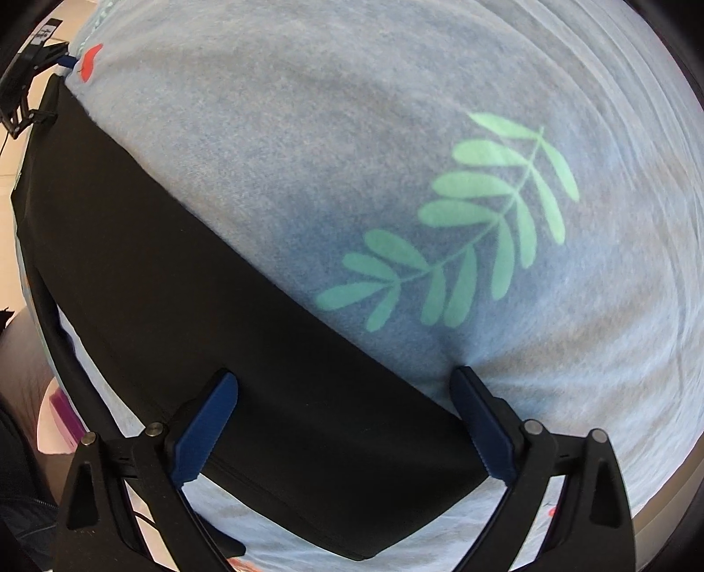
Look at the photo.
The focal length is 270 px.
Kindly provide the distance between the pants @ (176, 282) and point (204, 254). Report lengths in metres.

Roughly 0.024 m in a straight line.

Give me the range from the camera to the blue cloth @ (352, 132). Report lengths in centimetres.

Looks like 9.7 cm.

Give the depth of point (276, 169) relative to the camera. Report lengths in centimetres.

The depth is 10.5 cm.

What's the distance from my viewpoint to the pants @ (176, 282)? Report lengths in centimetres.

Around 12.0 cm.

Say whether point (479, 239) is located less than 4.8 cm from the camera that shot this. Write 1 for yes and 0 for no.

0

